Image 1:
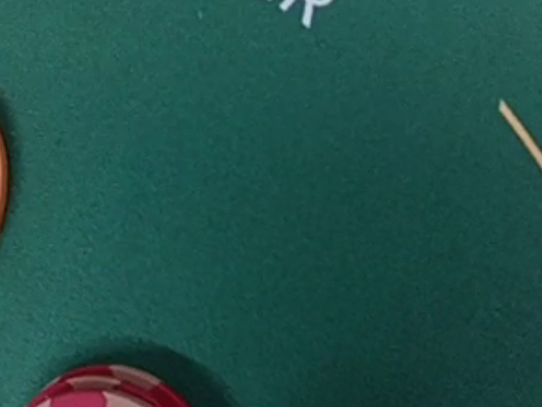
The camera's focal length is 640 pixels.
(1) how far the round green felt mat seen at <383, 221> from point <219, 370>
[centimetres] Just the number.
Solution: 4
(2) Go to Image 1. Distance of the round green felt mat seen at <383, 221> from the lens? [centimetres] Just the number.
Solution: 12
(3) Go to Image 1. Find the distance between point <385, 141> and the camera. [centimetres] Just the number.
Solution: 12
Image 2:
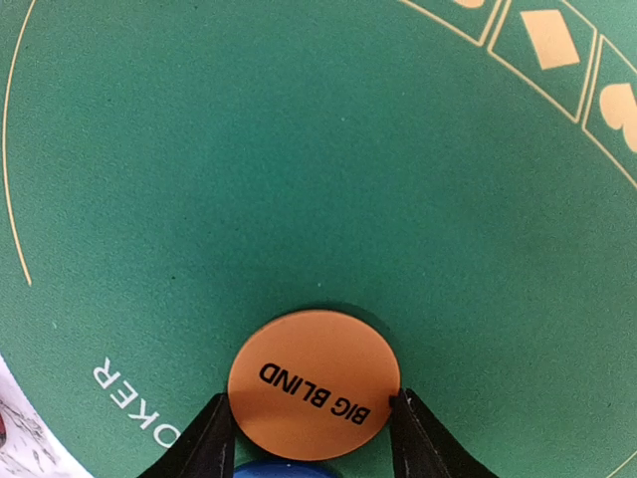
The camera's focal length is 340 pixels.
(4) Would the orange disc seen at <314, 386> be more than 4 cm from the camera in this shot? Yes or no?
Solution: yes
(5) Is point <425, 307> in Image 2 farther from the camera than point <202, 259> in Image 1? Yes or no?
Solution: no
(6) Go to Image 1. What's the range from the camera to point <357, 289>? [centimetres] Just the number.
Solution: 11
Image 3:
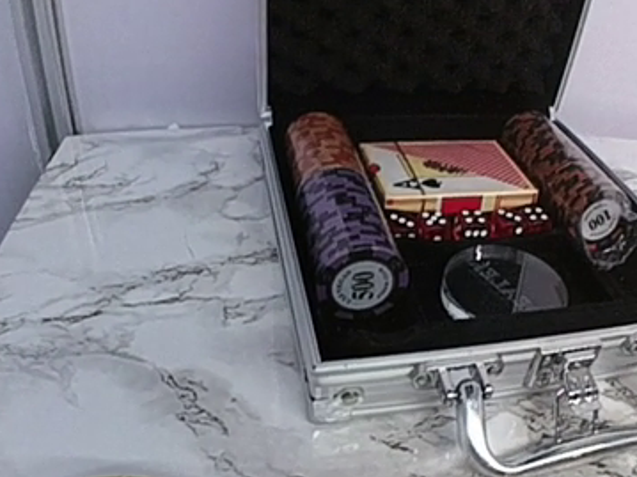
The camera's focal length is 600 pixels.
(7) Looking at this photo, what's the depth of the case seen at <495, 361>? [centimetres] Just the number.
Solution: 21
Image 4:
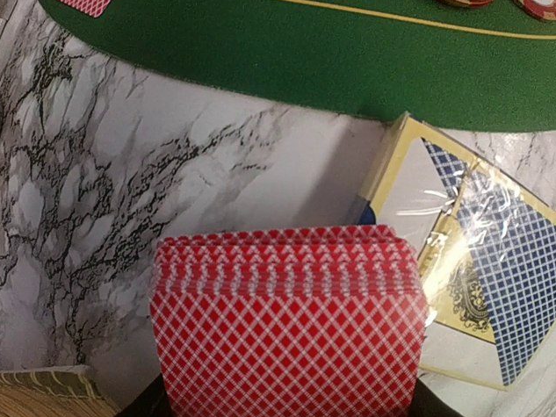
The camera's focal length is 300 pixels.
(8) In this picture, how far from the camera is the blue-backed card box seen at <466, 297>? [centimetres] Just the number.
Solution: 8
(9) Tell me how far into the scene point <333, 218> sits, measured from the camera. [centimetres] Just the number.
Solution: 9
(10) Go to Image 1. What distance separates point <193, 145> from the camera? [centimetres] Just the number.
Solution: 12
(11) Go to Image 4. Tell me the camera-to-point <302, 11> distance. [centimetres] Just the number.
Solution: 8
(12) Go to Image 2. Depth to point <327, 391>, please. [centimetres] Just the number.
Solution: 9
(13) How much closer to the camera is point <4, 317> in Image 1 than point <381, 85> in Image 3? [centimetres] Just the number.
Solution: 26
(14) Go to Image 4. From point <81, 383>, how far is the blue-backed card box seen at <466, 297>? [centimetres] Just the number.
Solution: 14
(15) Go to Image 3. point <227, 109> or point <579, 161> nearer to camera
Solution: point <579, 161>
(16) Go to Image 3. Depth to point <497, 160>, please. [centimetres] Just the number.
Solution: 35
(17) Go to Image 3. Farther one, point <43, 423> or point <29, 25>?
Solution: point <29, 25>
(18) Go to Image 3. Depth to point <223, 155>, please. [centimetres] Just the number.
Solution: 41
